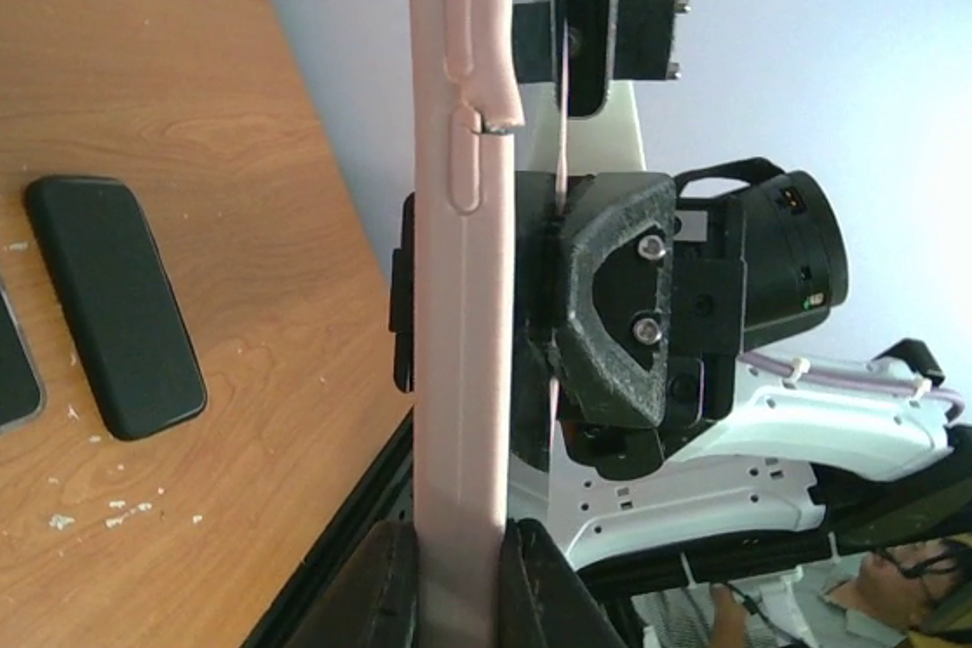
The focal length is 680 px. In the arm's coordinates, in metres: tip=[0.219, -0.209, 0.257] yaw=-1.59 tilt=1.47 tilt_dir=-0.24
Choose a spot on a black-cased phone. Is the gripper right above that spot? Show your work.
Black-cased phone: pixel (93, 232)
Where the gripper would land: left of the picture
Error right in the picture ~ 0.015 m
Error up in the picture ~ 0.271 m
Picture right, in the arm's axes = (cos(yaw), sin(yaw)) = (cos(-1.59), sin(-1.59)) = (-0.019, -1.000)
Picture up, in the arm's axes = (-sin(yaw), cos(yaw)) = (1.000, -0.019)
Move = error right * picture right + error up * picture up = 0.015 * (-0.019, -1.000) + 0.271 * (1.000, -0.019) = (0.271, -0.020) m
New position = tip + move = (0.219, -0.209) + (0.271, -0.020) = (0.490, -0.229) m
Distance to move = sqrt(0.271**2 + (-0.020)**2) = 0.272 m
Lined up (within 0.02 m)? 0.272 >= 0.02, so no
